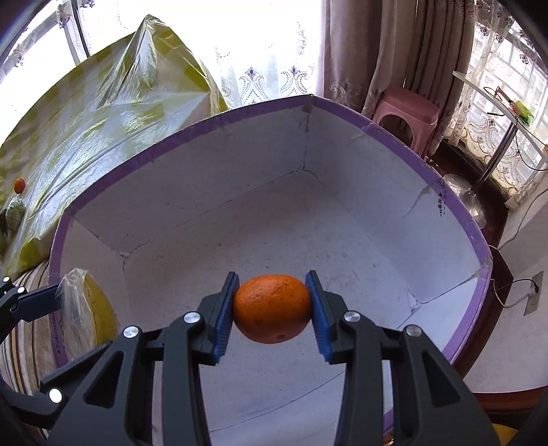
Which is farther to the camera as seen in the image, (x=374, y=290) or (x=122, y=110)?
(x=122, y=110)

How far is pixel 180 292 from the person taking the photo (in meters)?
0.20

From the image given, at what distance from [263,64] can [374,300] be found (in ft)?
3.23

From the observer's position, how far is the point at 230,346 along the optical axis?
0.575 feet

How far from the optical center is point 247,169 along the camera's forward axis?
0.24 meters

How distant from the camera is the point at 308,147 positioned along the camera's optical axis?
0.825 ft

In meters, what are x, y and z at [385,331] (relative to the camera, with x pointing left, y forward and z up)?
(-0.046, 0.070, -0.044)

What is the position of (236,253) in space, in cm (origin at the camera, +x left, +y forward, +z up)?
(4.0, 22.7, -3.0)

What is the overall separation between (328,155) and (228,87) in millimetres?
797

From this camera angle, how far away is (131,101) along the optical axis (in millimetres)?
261

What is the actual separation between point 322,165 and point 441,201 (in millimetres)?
154

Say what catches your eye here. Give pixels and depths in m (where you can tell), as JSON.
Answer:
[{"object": "pink stool", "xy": [407, 113], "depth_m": 0.664}, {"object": "wrapped fruit", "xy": [82, 308]}, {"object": "glass side table", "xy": [479, 87]}]

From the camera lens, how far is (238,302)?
9.5cm

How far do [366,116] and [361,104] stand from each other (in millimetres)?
65

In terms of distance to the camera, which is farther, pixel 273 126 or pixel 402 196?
pixel 273 126

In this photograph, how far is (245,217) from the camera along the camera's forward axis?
0.823 feet

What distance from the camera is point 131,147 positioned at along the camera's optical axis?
0.18m

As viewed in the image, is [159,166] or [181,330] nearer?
[181,330]
